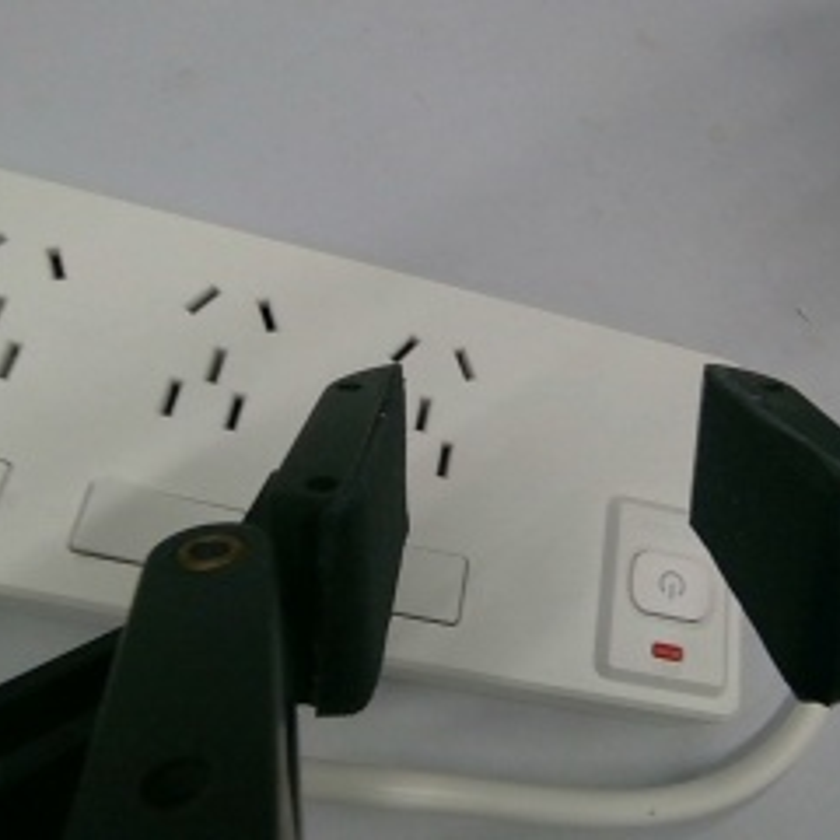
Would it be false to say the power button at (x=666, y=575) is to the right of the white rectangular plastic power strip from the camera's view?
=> no
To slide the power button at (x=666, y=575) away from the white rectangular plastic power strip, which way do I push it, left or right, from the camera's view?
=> right
